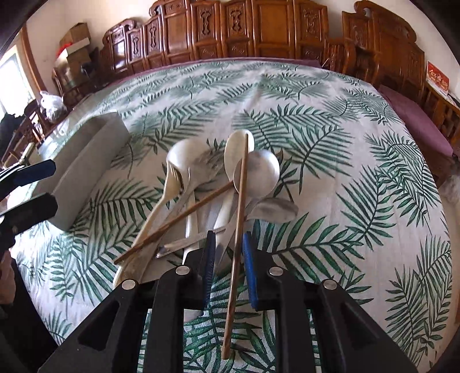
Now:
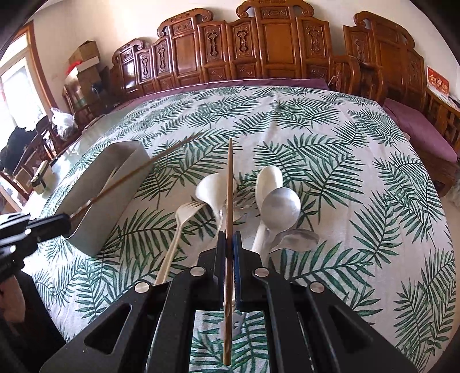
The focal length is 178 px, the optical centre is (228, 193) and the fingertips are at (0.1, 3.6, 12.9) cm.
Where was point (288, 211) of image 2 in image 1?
[265, 178]
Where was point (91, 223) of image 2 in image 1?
[64, 197]
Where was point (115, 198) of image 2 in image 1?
[88, 170]
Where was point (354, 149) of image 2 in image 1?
[343, 122]
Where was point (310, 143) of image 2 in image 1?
[295, 113]
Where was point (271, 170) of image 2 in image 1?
[243, 133]
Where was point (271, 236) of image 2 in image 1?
[243, 204]
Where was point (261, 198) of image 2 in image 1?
[231, 162]
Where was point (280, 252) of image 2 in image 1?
[252, 222]
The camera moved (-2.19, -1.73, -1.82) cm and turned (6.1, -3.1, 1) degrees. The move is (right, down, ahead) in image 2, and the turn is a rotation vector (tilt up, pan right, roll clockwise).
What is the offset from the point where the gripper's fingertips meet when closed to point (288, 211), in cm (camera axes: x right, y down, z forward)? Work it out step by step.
Same point in image 1: (265, 178)
Lens distortion: too large to triangulate
Estimated depth ≈ 17.6 cm
Right of the camera ≈ 6.1 cm
Down from the camera ≈ 1.9 cm
From the fingertips = (right, down, depth) - fingertips = (6.1, 1.9, 17.6) - (0.1, 3.6, 12.9) = (6.0, -1.7, 4.7) cm
Between the fingers? no
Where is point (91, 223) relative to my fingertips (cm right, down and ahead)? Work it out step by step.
Same point in image 1: (64, 197)
Lens distortion: too large to triangulate
Estimated depth ≈ 18.2 cm
Right of the camera ≈ -18.3 cm
Down from the camera ≈ 4.0 cm
From the fingertips = (right, down, depth) - fingertips = (-18.3, 4.0, 18.2) - (0.1, 3.6, 12.9) = (-18.4, 0.4, 5.3) cm
Between the fingers? no
